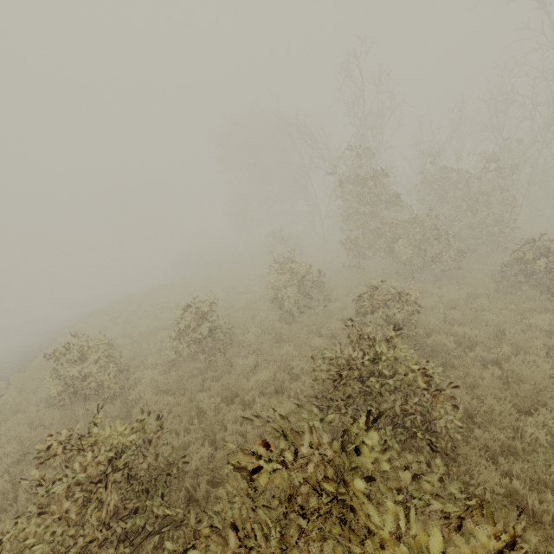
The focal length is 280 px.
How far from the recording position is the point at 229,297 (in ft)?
49.0

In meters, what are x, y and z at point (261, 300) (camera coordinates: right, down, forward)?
(-0.75, 1.19, 13.80)

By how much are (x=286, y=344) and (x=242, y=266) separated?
13.4m

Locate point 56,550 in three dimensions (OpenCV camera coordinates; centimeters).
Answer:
(-277, 345, 349)

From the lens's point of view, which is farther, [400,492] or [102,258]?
[102,258]

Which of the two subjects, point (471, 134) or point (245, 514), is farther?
point (471, 134)

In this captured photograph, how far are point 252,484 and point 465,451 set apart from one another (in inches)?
144

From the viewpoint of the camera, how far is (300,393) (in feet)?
22.2

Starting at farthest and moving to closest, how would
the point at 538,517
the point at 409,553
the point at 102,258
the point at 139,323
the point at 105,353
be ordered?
the point at 102,258 → the point at 139,323 → the point at 105,353 → the point at 538,517 → the point at 409,553

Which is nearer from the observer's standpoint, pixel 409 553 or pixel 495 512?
pixel 409 553

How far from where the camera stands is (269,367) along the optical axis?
288 inches

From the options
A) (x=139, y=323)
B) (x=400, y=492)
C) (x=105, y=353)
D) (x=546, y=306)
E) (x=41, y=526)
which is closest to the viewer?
(x=400, y=492)

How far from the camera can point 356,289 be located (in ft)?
40.6

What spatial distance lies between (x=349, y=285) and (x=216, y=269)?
12472mm

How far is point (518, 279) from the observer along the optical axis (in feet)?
32.1

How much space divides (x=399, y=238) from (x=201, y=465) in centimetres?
1170

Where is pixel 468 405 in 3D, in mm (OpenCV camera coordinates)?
(3626, 2431, 5238)

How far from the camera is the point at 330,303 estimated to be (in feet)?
37.8

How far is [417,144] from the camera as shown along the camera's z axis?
67.9 ft

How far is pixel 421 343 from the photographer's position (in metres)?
7.54

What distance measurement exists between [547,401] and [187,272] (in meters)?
24.3

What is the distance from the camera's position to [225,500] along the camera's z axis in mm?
2383
